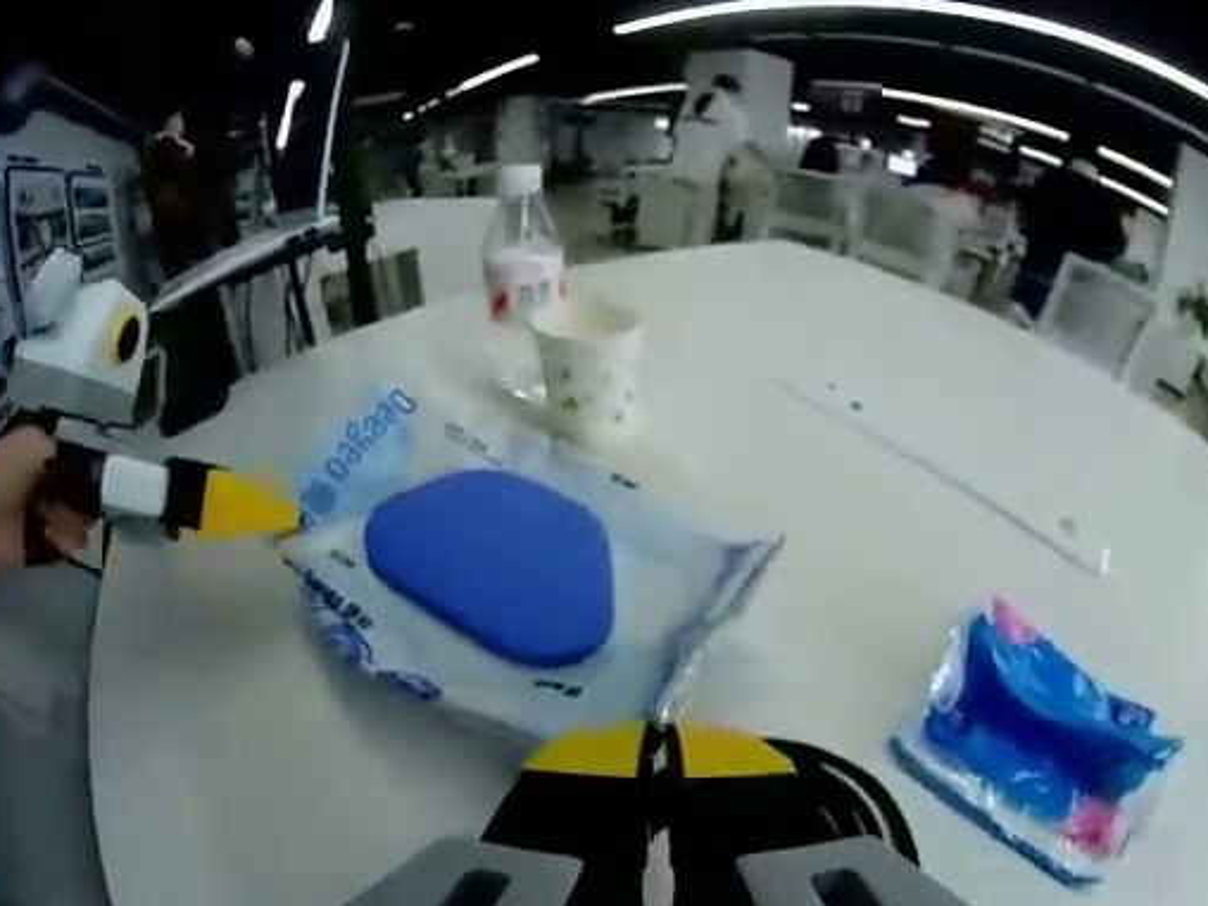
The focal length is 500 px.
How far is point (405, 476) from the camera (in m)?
0.21
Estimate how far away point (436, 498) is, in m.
0.20
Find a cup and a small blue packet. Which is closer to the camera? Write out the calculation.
Cup: pixel (598, 414), depth ≈ 30.8 cm
Small blue packet: pixel (999, 724), depth ≈ 15.9 cm
Depths: 15.9 < 30.8
Closer: small blue packet
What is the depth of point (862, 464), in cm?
31.9
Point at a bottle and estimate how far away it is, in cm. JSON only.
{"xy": [524, 248], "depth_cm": 30.7}
